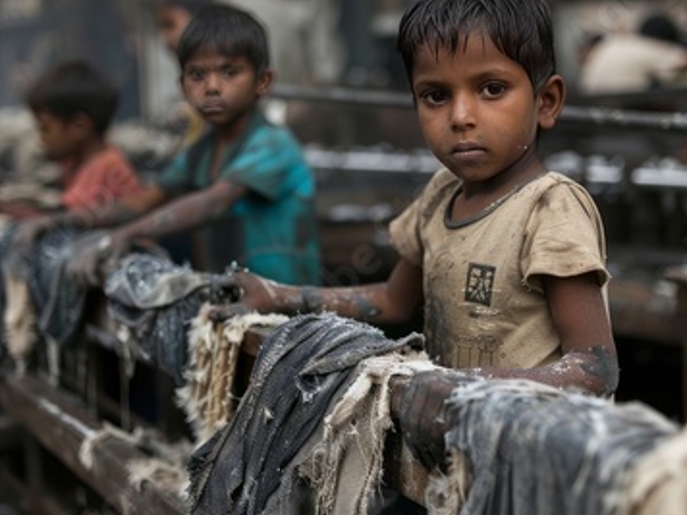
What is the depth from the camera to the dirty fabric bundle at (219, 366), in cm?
243.4
